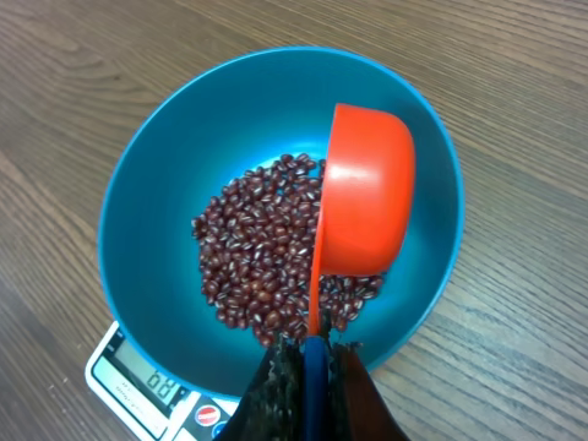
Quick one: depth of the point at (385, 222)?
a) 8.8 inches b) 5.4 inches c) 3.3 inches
b) 5.4 inches
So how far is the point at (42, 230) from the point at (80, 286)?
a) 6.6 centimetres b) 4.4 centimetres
a) 6.6 centimetres
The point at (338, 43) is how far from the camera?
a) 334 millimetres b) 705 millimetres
a) 334 millimetres
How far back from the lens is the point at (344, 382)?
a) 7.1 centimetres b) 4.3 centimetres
a) 7.1 centimetres
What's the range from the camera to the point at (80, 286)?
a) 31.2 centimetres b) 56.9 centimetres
a) 31.2 centimetres
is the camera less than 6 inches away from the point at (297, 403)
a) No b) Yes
b) Yes
